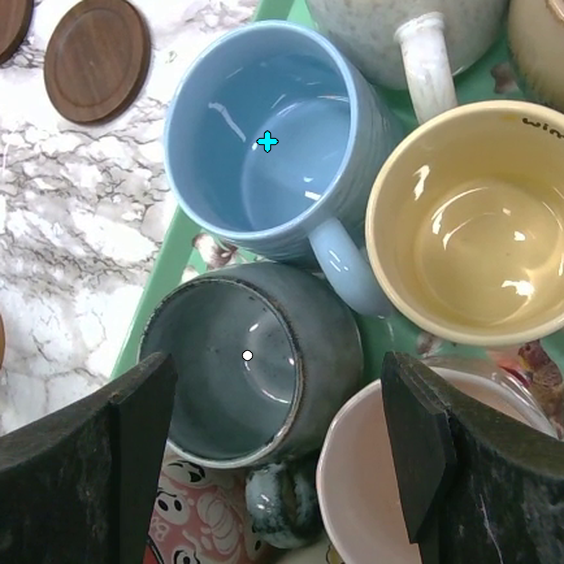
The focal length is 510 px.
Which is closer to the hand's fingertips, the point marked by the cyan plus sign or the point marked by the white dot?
point marked by the white dot
